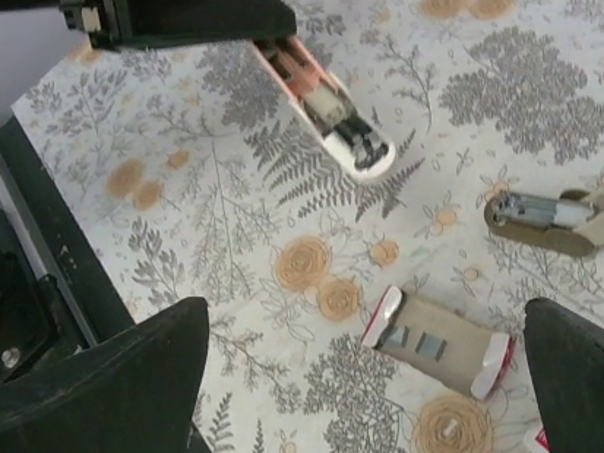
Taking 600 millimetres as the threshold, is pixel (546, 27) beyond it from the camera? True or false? False.
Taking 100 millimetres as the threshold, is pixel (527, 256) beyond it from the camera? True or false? True.
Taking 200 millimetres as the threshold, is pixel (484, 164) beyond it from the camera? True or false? True.
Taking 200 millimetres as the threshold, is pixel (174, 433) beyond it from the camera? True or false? False.
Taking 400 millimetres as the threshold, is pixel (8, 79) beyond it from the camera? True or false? True.
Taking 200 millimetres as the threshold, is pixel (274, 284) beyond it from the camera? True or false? True.
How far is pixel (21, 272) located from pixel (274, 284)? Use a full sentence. The straight-line distance between pixel (21, 272) and pixel (274, 284) is 239 millimetres.
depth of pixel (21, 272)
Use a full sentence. Along the camera's viewing axis, pixel (21, 272) is 491 millimetres out.
